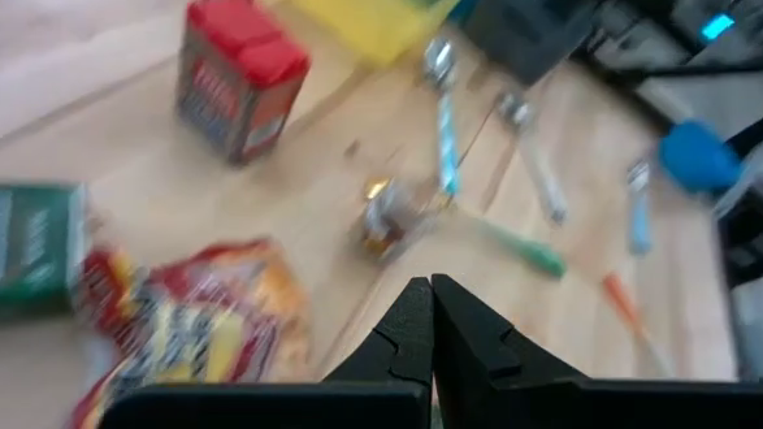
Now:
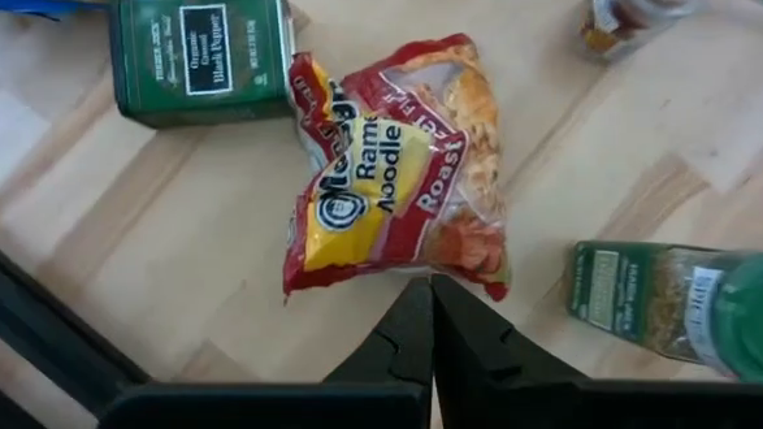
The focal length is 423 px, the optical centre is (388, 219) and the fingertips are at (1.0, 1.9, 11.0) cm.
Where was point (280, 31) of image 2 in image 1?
[71, 229]
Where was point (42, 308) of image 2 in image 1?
out of view
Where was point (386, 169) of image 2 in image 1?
[196, 355]
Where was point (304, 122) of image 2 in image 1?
[92, 318]
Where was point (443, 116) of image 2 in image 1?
[254, 302]
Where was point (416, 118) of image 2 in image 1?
[228, 305]
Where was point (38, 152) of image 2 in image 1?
out of view
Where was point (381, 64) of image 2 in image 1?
[186, 261]
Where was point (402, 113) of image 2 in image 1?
[212, 301]
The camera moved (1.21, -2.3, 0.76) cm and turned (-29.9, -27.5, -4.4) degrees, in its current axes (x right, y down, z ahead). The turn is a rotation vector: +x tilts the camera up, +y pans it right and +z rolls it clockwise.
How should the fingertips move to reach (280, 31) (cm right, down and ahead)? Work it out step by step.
Match in image 1: (71, 229)
Lens distortion: small
Corrected for the turn = (71, 229) rotated by (29.9, 27.5, 4.4) degrees = (309, -8)
Parallax in y = -8 - 31 = -39 px
Pixels from centre = -8 - 219 = -227 px
Depth = (focal length × move down - pixels from centre × move ahead) / parallax = (423 × (-2.3) - (-227) × 0.76) / (-39) = (-972.9 - (-172.52)) / (-39) = -800.38 / (-39) = 20.5 cm
Right of the camera = (x - centre x) × depth / focal length = (280 - 388) × 20.5 / 423 = -5.2 cm
Down from the camera = (y - centre y) × depth / focal length = (31 - 219) × 20.5 / 423 = -9.1 cm
Offset = (right, down, depth) - fingertips = (-5.2, -9.1, 20.5) - (1.0, 1.9, 11.0) = (-6.2, -11.0, 9.5) cm
Would the fingertips close on that exact spot? no
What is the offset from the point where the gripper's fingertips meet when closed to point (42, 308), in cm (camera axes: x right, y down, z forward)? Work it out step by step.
Match in image 1: out of view, so can't triangulate
Depth by eye ≈ 21.2 cm
Right of the camera ≈ -17.6 cm
Down from the camera ≈ 4.5 cm
Offset = (right, down, depth) - fingertips = (-17.6, 4.5, 21.2) - (1.0, 1.9, 11.0) = (-18.6, 2.6, 10.2) cm
Would the fingertips close on that exact spot? no
